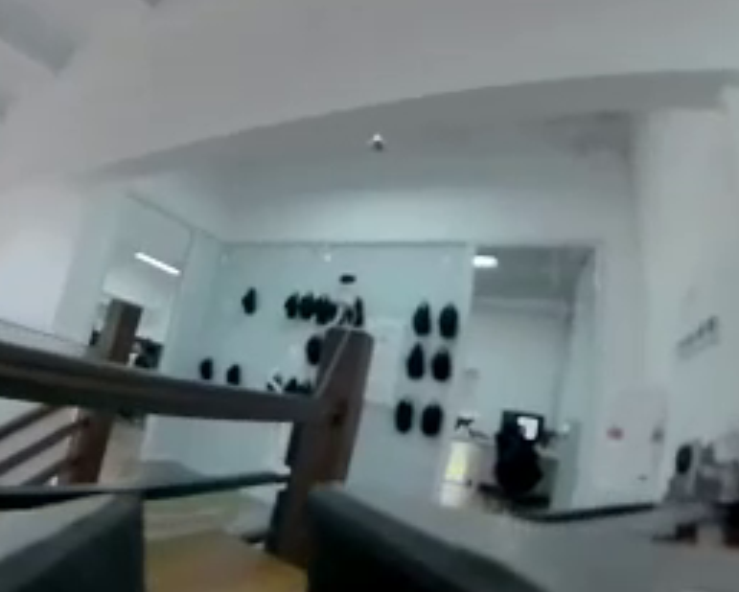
Identify the one closer to the camera: the spot at [99, 162] or the spot at [179, 343]. -> The spot at [99, 162].
Identify the one closer to the camera: the spot at [93, 377] or the spot at [556, 383]. -> The spot at [93, 377].
Identify the one closer to the camera: the spot at [125, 64] or the spot at [386, 265]. -> The spot at [125, 64].
